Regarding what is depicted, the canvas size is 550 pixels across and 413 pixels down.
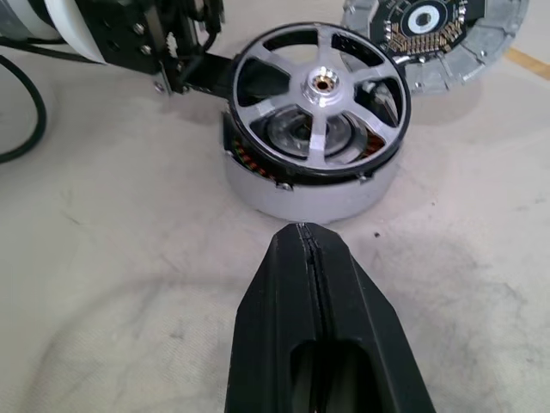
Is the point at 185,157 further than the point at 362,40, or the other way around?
the point at 185,157

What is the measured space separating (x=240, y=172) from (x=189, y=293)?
0.057 metres

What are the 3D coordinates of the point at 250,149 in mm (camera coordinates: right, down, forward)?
(-9, -25, 148)

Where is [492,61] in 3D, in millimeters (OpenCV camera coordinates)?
(109, -71, 164)

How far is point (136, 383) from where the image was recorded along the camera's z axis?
12.1 cm

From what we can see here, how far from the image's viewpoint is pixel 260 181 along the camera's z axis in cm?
14.7

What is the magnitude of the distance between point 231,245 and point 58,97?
0.616ft

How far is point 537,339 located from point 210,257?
0.435 feet

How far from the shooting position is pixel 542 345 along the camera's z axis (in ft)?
0.409

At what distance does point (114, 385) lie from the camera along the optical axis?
121 mm

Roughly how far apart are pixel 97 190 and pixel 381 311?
167mm

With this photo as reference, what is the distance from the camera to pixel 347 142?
0.149 metres

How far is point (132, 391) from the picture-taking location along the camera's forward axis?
119 millimetres

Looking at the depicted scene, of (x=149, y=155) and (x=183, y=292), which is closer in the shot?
(x=183, y=292)

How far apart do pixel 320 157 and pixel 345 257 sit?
68 millimetres

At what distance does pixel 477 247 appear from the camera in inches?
6.00

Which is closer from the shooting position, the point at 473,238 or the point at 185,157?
the point at 473,238

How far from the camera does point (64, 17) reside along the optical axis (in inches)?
5.49

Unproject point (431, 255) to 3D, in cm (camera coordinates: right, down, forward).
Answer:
(7.2, 2.2, 15.1)

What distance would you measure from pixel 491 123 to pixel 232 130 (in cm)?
16.1

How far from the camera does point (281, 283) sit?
0.223 ft
